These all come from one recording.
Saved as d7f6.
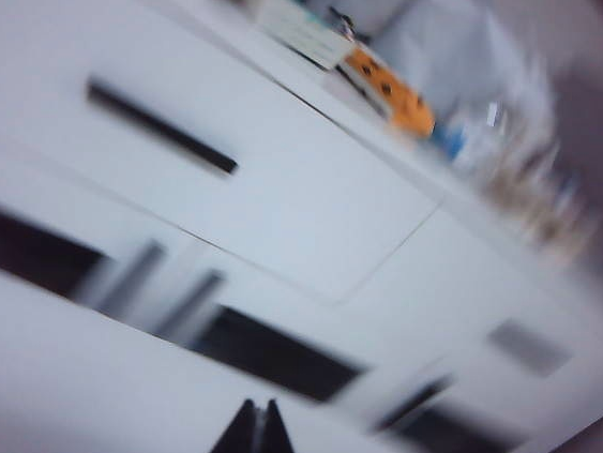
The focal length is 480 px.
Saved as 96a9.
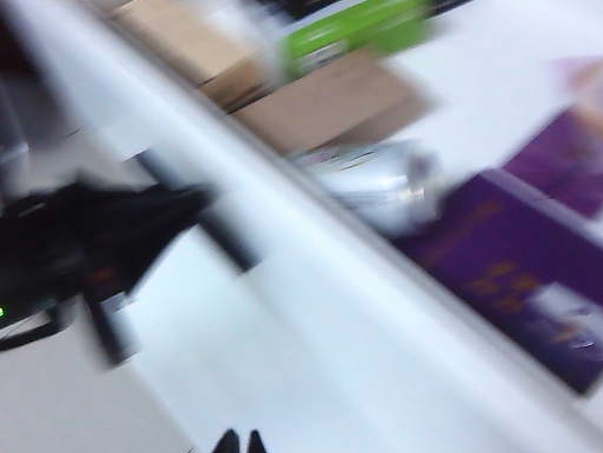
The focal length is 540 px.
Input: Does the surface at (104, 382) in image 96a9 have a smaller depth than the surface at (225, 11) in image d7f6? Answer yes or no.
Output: No
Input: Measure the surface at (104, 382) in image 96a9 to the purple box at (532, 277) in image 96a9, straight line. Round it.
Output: 1.27 metres
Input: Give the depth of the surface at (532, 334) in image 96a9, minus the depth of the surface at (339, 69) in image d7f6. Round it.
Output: -0.28 metres
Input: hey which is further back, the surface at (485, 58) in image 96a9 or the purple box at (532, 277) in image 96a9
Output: The surface at (485, 58) in image 96a9
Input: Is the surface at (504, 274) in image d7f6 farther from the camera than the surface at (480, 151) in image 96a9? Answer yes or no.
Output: Yes
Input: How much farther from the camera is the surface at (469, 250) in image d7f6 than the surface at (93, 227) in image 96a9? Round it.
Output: 0.32 metres
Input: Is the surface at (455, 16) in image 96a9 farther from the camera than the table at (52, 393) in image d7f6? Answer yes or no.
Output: Yes
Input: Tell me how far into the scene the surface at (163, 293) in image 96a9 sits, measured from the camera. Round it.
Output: 0.59 metres
